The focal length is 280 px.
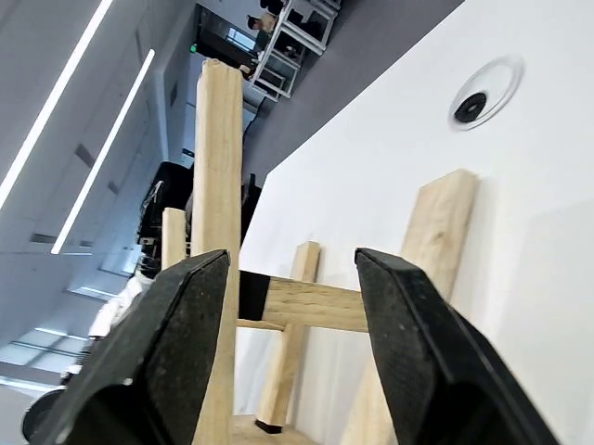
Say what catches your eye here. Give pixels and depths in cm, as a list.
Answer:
- crossbar (306, 306): 20.4 cm

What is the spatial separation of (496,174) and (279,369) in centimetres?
26.8

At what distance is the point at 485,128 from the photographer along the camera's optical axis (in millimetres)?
226

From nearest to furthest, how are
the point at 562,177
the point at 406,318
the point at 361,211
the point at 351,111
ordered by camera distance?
the point at 406,318, the point at 562,177, the point at 361,211, the point at 351,111

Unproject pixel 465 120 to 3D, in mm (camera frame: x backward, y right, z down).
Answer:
(-247, 150, -105)

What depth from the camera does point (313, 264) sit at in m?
0.395

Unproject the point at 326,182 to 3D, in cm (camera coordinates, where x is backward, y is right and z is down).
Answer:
(-47.3, 5.5, -9.9)

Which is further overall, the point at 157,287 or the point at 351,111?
the point at 351,111

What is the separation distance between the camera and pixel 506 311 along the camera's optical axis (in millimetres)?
167

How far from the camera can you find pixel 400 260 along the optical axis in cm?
8.4

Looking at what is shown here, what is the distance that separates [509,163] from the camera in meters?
0.198

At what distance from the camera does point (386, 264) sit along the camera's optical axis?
7.8cm

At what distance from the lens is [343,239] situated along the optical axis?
0.357m

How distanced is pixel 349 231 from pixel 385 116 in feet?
0.531

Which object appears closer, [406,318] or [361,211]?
[406,318]

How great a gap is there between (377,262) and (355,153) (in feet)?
1.200

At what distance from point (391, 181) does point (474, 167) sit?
0.097m

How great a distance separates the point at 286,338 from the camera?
12.83 inches
